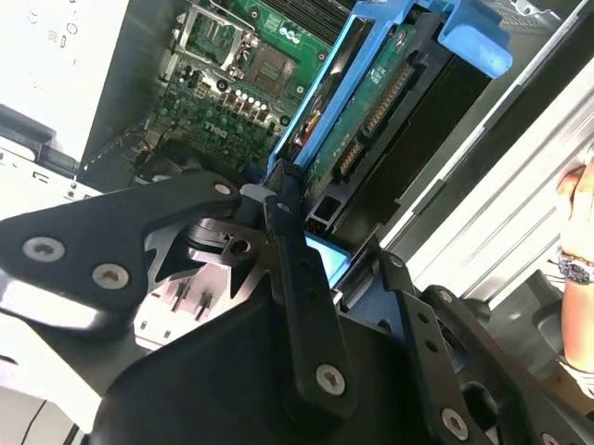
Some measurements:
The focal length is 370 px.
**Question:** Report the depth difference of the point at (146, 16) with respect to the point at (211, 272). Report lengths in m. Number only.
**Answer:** -0.262

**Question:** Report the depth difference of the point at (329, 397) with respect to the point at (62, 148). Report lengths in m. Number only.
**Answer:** -0.206

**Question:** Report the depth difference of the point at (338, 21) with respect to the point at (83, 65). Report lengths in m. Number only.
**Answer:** 0.100

